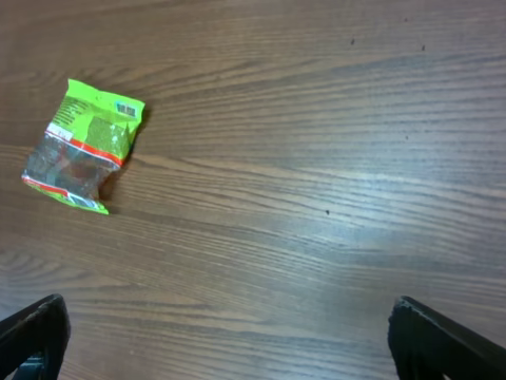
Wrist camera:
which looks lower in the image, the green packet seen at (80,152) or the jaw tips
In the image, the jaw tips appear lower than the green packet seen at (80,152).
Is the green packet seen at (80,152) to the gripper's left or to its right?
For the green packet seen at (80,152), it's left.
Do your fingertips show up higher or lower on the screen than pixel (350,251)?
The fingertips are lower in the camera image.
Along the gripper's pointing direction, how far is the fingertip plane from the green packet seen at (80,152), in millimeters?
348 millimeters.
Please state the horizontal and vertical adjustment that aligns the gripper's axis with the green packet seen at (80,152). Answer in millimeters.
The gripper should go 192 millimeters to the left and 70 millimeters down.
